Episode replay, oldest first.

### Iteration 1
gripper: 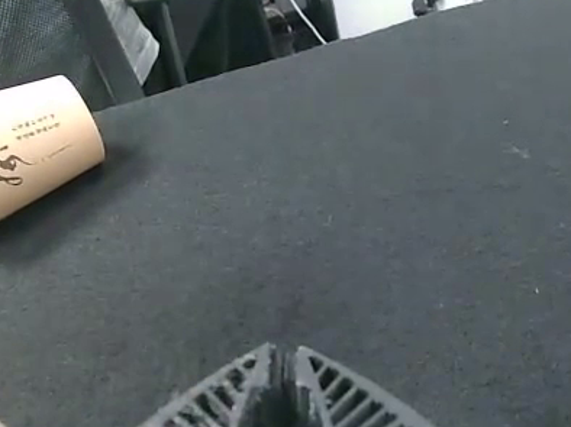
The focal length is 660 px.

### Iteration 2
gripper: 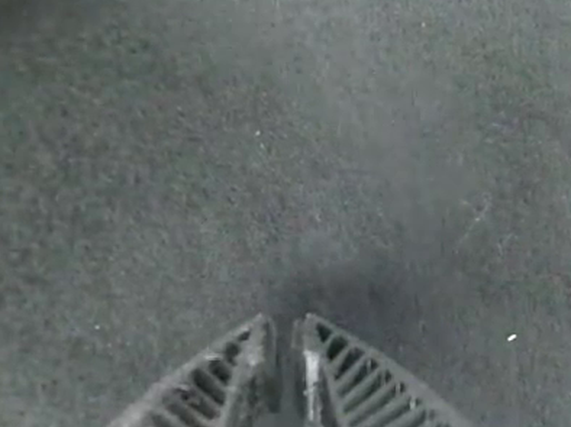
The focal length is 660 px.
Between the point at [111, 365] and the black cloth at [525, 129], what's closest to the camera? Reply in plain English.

Pretty sure it's the point at [111, 365].

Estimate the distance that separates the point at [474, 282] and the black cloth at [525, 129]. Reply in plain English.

Estimated: 4.4 cm.

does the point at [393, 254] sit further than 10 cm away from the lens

yes

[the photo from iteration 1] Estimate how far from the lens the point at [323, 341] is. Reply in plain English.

I'd estimate 23.9 cm.

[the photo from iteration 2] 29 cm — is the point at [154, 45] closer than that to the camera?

yes

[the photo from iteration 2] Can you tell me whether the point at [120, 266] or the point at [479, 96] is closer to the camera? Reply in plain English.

The point at [120, 266] is closer.

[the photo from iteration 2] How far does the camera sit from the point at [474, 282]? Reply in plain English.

About 16.1 cm from the camera.

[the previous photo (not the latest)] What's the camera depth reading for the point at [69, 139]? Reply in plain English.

About 35.3 cm.

